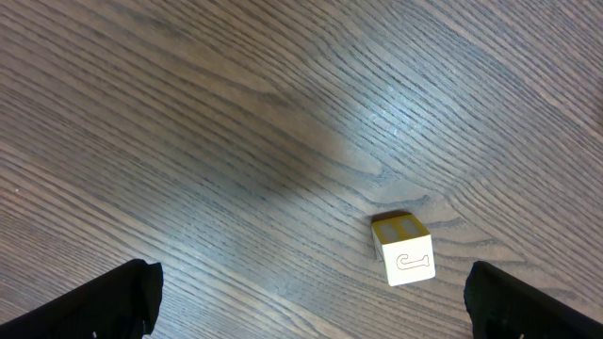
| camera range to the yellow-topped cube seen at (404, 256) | 18.3 centimetres. |
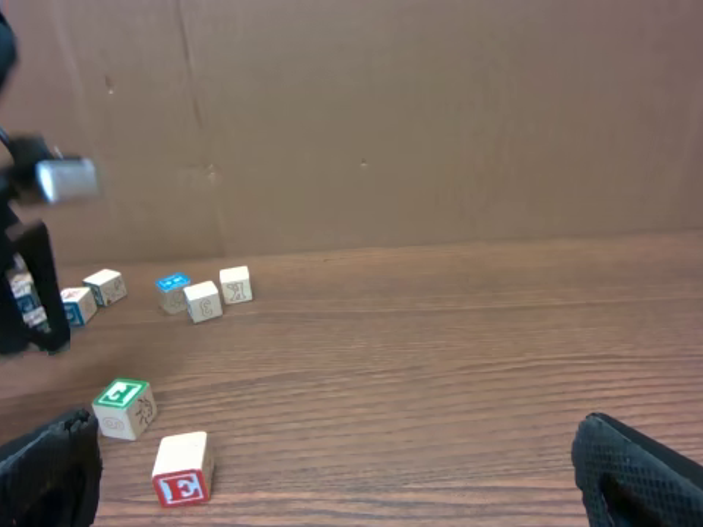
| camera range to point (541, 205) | 60.9 centimetres. |
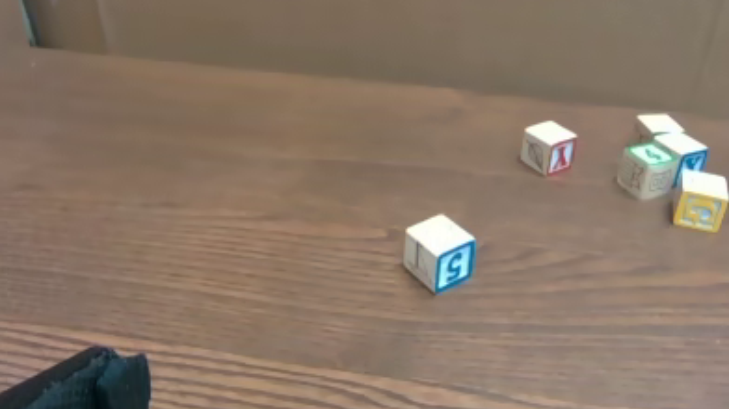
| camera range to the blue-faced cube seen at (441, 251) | 34.3 centimetres. |
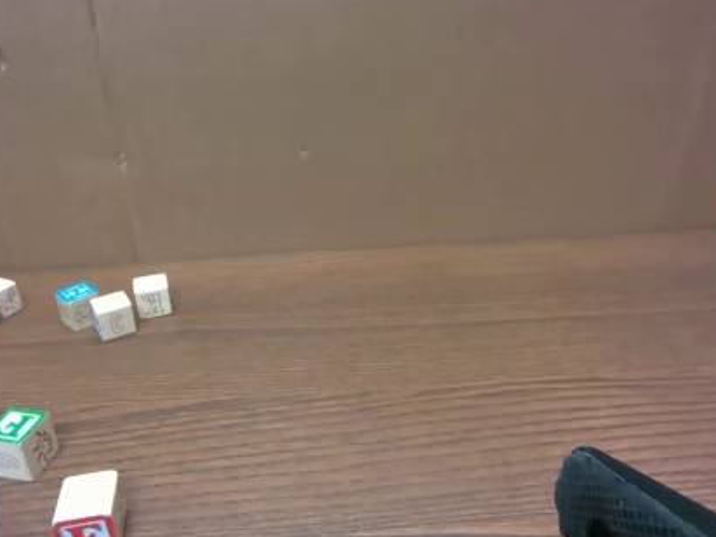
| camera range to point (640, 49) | 58.1 centimetres. |
